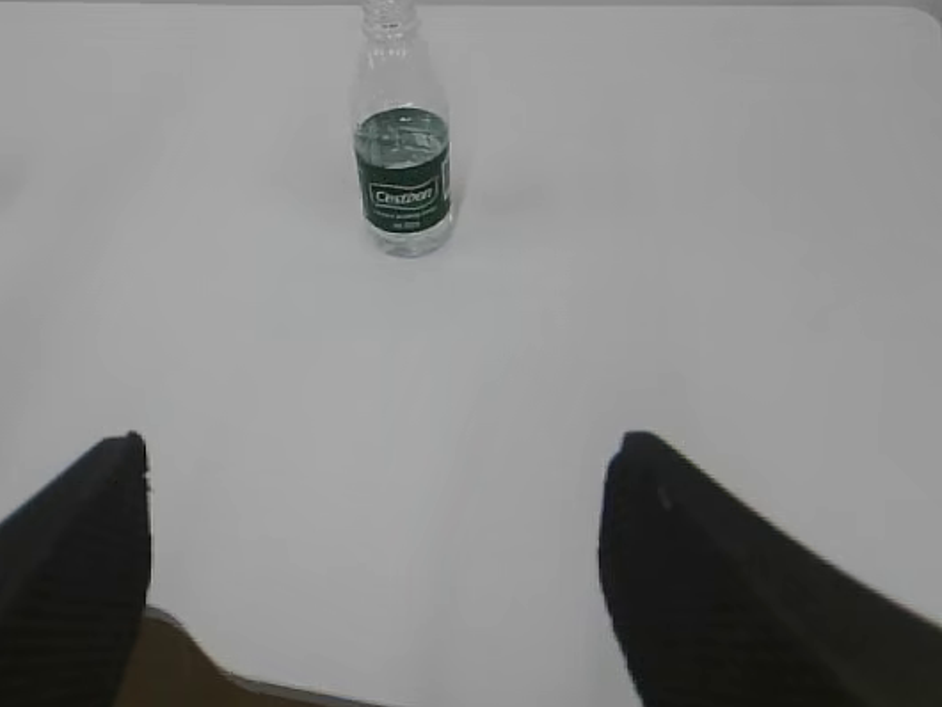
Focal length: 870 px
the dark green label seen at (x=406, y=198) L/R of the fingertips:
Right
required lateral move for the bottle seen at (x=399, y=103):
Right
the bottle seen at (x=399, y=103) along-axis offset from the gripper tips:
40 cm
the dark green label seen at (x=406, y=198) along-axis distance ahead of gripper:
40 cm
